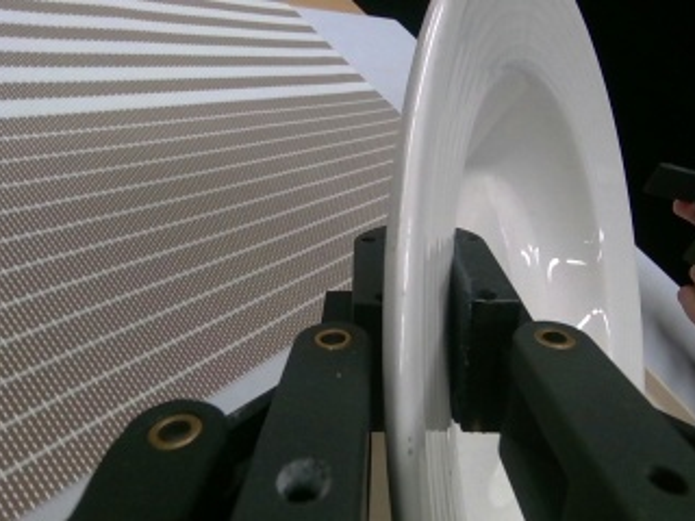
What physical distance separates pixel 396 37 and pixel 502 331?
530 millimetres

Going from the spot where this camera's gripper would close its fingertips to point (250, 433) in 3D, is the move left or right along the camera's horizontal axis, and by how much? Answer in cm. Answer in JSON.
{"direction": "left", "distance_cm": 2.9}

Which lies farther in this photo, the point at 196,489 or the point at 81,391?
the point at 81,391

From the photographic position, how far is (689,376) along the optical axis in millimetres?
367

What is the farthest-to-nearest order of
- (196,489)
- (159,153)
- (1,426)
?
(159,153)
(1,426)
(196,489)

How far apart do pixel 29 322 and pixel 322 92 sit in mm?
273

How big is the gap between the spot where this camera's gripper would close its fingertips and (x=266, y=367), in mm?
106

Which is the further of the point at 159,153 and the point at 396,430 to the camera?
the point at 159,153

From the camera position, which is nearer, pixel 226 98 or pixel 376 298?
pixel 376 298

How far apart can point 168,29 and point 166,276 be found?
0.205m

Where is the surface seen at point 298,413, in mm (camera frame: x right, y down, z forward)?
(-6, 19, 59)

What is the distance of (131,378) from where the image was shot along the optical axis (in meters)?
0.167

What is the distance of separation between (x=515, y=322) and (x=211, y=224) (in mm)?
180

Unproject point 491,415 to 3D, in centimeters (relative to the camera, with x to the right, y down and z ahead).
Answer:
(2.5, 2.7, 8.2)

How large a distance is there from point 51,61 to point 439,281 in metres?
0.255

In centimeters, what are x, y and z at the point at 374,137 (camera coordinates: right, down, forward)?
(2.1, -9.5, 36.5)

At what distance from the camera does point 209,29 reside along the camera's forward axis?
0.345 m

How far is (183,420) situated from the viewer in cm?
6.2

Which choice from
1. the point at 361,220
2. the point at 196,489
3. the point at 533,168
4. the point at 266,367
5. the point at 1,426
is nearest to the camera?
the point at 196,489

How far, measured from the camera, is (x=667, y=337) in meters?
0.392

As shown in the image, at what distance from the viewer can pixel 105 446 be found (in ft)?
0.495

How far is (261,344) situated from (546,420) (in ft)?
0.508

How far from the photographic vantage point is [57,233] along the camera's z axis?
0.188 metres

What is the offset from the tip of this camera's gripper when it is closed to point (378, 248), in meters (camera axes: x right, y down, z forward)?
(-0.008, -0.005, -0.010)

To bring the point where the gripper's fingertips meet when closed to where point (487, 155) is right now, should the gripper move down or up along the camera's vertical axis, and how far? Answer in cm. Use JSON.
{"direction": "up", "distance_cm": 3.9}

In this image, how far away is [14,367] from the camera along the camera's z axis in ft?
0.500

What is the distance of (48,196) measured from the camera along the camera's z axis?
19.7 cm
